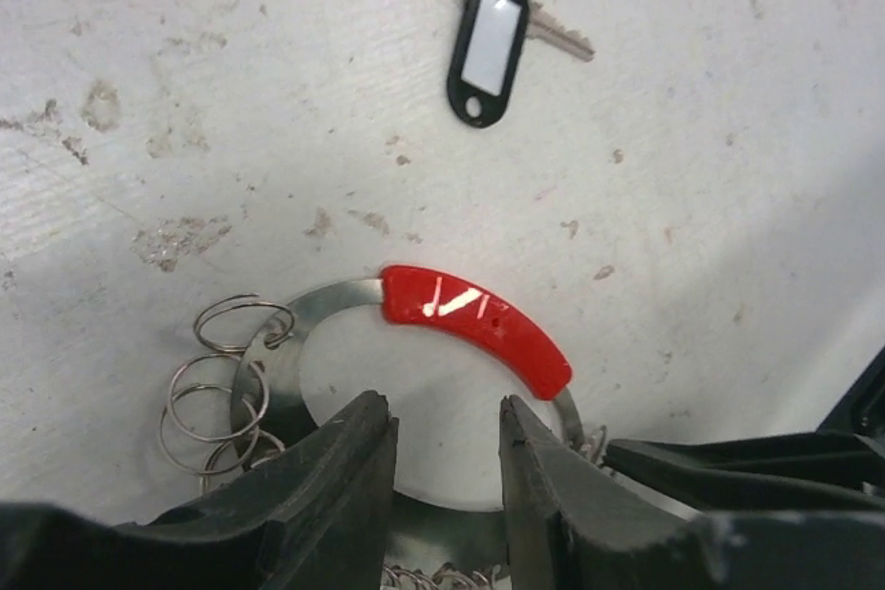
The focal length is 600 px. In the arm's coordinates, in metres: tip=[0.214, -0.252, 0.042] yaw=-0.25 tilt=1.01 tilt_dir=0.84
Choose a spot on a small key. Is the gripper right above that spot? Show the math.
Small key: pixel (545, 28)
Spot straight below the gripper: (381, 389)
Offset right in the image ≈ 0.060 m
Offset up in the image ≈ 0.120 m
Image right, in the arm's axes = (cos(yaw), sin(yaw)) = (cos(-0.25), sin(-0.25)) = (0.969, -0.247)
Image up, in the arm's axes = (-sin(yaw), cos(yaw)) = (0.247, 0.969)
Move = offset right · image right + offset up · image up = 0.060 · (0.969, -0.247) + 0.120 · (0.247, 0.969) = (0.088, 0.101) m
Target = tip + move = (0.214, -0.252) + (0.088, 0.101) = (0.302, -0.151) m
Length of the move = √(0.088² + 0.101²) = 0.134 m
Lined up (within 0.02 m)? 0.134 ≥ 0.02, so no
